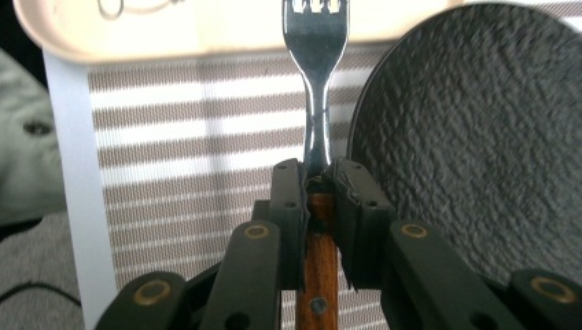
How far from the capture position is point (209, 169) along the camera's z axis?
18.4 cm

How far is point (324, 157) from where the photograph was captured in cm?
9.7

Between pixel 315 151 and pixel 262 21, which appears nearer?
pixel 315 151

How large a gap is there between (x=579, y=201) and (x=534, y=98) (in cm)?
8.1

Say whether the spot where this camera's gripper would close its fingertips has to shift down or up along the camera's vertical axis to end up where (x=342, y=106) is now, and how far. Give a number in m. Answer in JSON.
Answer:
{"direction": "up", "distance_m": 0.045}

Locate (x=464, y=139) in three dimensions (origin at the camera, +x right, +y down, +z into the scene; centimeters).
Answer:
(11.8, -1.7, 20.1)

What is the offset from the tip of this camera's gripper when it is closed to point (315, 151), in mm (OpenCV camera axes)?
(-1, -11, -16)

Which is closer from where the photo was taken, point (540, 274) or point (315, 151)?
point (540, 274)

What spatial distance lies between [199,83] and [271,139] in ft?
0.18

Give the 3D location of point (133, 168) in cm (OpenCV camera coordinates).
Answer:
(-9.3, 0.2, 17.7)

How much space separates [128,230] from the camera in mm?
177

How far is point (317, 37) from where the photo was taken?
0.310 feet

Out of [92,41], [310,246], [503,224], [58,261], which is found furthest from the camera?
[58,261]

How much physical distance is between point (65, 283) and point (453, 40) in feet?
3.14

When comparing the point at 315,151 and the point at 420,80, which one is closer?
the point at 315,151

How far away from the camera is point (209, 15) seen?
0.595 ft

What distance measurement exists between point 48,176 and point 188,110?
0.19m

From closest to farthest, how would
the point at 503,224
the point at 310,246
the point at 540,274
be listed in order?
the point at 540,274 → the point at 310,246 → the point at 503,224

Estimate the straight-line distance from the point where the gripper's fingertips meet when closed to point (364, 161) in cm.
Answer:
7.7

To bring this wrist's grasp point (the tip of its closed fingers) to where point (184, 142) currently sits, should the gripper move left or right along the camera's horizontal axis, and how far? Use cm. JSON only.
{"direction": "left", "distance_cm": 7.3}

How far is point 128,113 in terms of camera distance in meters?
0.18

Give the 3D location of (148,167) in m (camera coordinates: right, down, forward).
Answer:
(-0.085, 0.001, 0.178)

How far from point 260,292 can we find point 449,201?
0.19 m

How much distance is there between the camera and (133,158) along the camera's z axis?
17.7cm

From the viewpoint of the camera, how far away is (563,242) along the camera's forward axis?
0.21 m

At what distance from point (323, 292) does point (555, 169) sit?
0.22m

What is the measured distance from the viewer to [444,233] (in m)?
0.20
